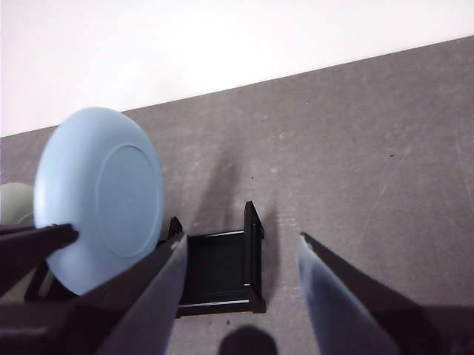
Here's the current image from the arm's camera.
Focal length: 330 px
* **end effector tip to the plate rack at [223, 270] distance (inches):** 13.6
